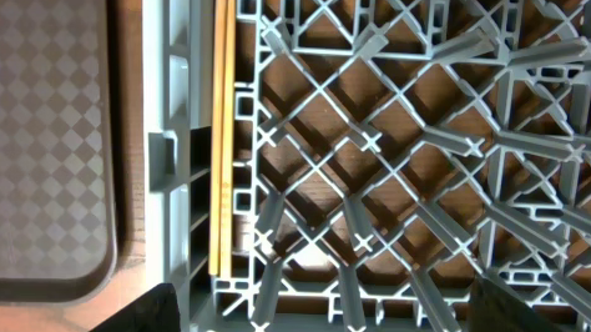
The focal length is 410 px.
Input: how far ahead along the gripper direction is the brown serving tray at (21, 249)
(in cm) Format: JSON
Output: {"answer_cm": 17.7}
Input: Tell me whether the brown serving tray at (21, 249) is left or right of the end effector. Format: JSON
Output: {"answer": "left"}
